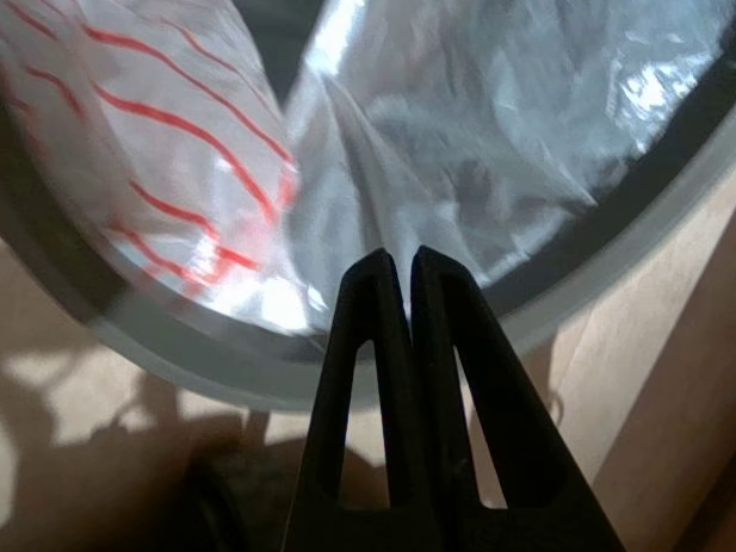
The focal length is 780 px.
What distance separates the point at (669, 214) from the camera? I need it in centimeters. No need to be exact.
Estimated at 24 centimeters.

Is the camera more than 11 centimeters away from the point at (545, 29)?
Yes

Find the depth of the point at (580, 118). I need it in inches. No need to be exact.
Somewhere near 10 inches.

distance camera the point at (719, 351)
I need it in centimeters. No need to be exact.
105 centimeters from the camera.

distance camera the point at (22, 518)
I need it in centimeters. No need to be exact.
It's about 59 centimeters away.

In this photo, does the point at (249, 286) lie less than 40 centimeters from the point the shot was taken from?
Yes

